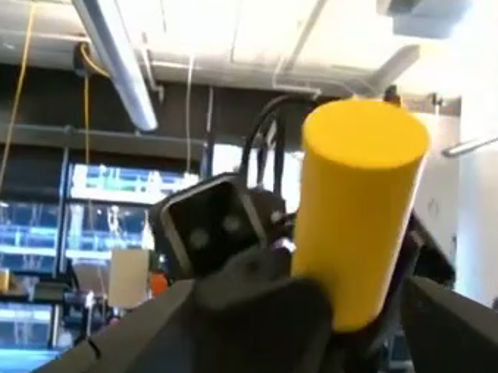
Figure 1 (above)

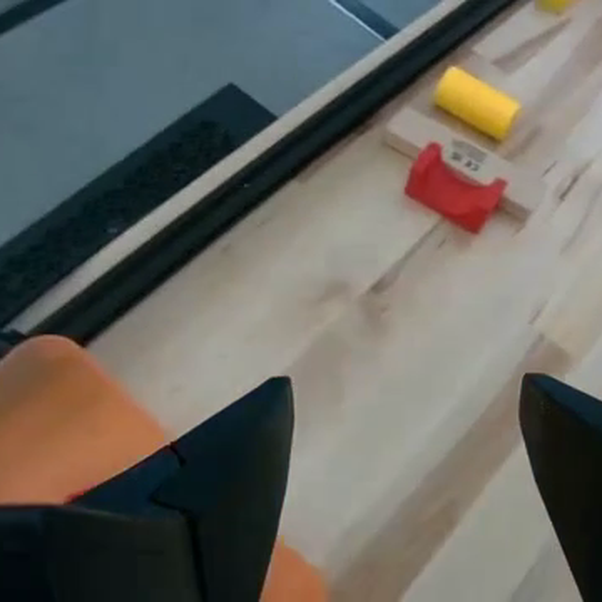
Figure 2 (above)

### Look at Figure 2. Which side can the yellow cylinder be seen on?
right

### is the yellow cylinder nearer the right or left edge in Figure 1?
right

